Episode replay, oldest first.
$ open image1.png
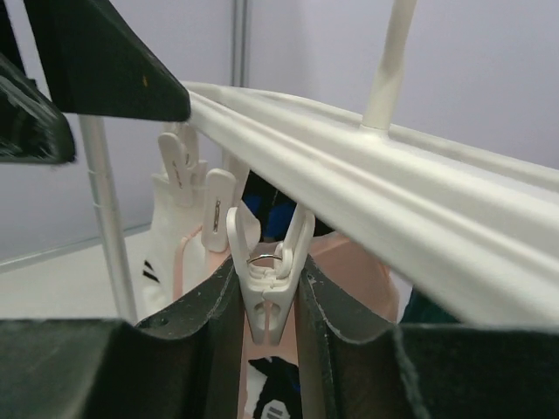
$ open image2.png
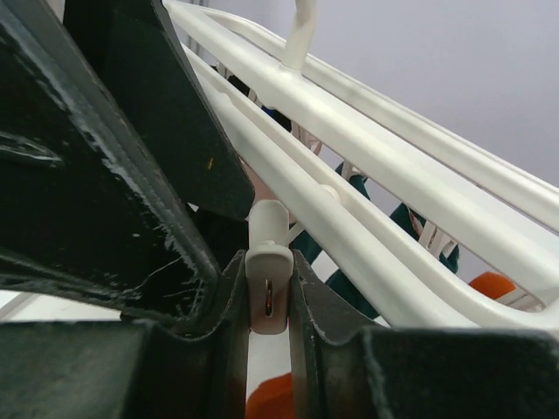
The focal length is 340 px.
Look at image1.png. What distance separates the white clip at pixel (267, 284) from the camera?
116 mm.
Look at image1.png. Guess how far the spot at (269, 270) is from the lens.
120 mm.
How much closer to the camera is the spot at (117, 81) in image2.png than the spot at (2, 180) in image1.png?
503 mm.
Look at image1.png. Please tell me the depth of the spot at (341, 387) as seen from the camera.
57 mm.
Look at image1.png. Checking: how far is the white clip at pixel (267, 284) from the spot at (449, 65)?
412 mm.
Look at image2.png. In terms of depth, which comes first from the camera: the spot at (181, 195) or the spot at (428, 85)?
The spot at (181, 195).
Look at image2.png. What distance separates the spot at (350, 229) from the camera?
123 mm.
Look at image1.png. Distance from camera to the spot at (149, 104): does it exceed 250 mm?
No.
